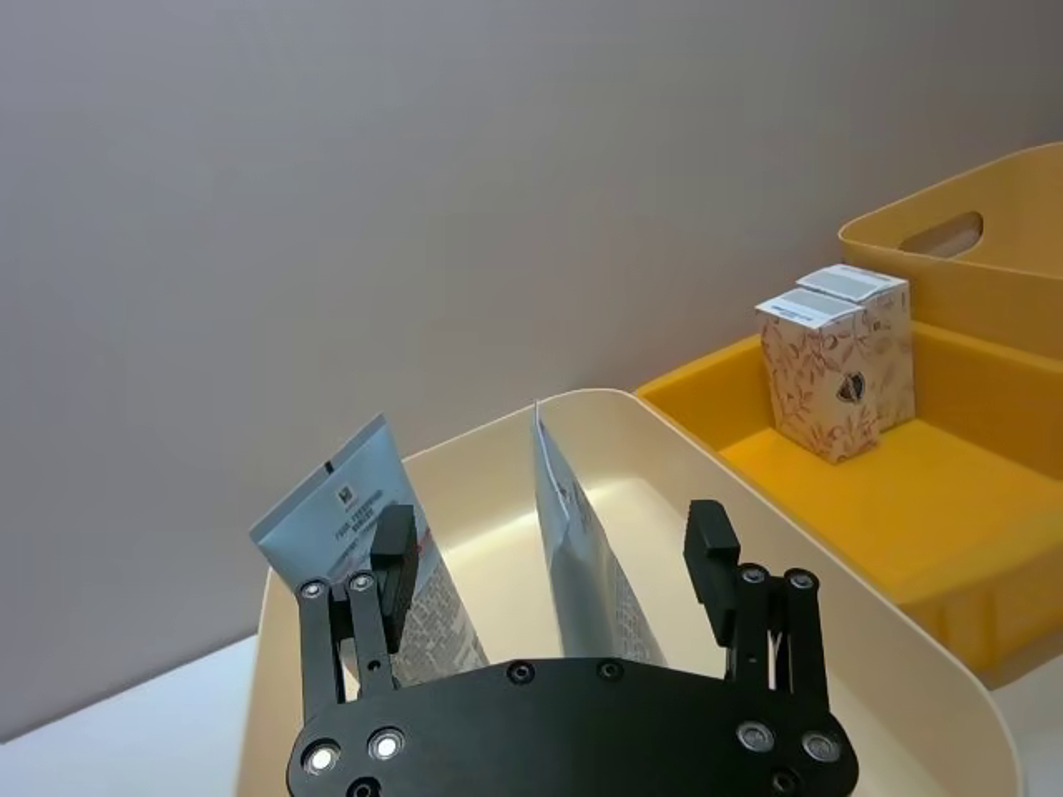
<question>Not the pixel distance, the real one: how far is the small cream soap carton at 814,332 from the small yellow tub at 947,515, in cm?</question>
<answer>Roughly 12.3 cm.</answer>
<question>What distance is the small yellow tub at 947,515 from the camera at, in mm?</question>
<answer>Roughly 356 mm.</answer>
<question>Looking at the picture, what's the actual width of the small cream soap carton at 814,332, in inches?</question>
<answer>Roughly 2.6 in.</answer>
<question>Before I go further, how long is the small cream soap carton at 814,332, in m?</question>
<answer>Roughly 0.109 m.</answer>
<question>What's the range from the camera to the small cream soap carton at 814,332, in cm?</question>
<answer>Roughly 37.8 cm.</answer>
